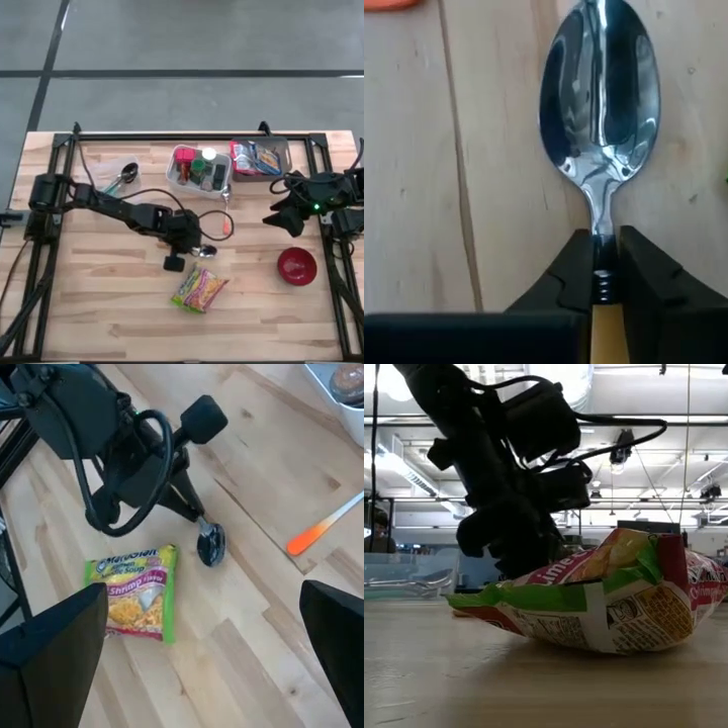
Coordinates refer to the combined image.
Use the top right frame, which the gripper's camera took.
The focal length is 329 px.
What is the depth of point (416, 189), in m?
0.100
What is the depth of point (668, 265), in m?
0.078
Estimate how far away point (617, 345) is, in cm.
9.3
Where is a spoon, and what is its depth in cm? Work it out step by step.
Pixel: (599, 106)
Endpoints: (546, 151), (651, 151)
Span in the image = 651 - 546 = 105 px
True span ≈ 3.1 cm
Distance from the camera = focal length · true span / span in the image = 329 · 3.1 / 105 = 9.7 cm
